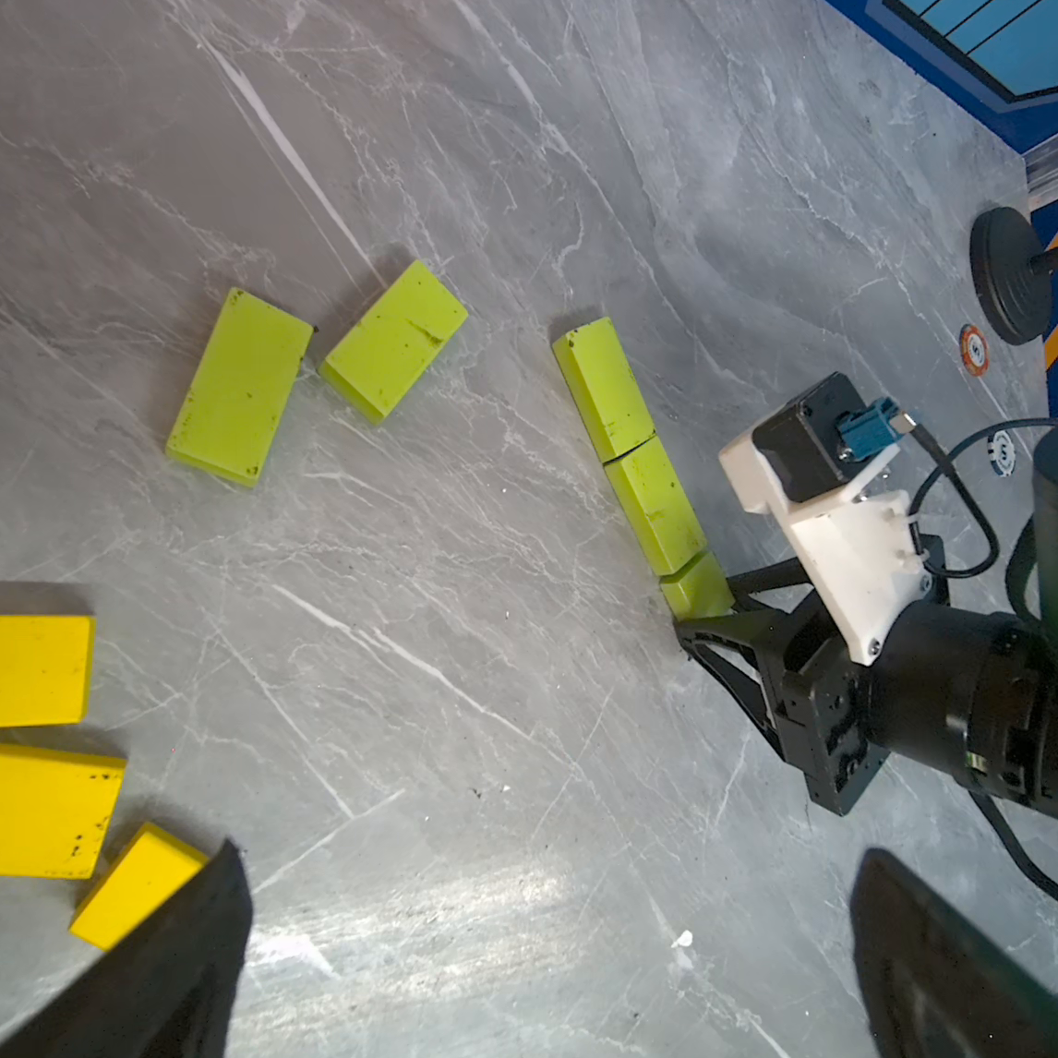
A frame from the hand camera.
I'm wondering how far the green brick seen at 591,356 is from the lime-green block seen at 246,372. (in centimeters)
Roughly 15.0 cm
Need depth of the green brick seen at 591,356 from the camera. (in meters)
Roughly 0.297 m
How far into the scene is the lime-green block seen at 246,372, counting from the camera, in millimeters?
Roughly 219 mm
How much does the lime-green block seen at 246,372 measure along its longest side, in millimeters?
Roughly 60 mm
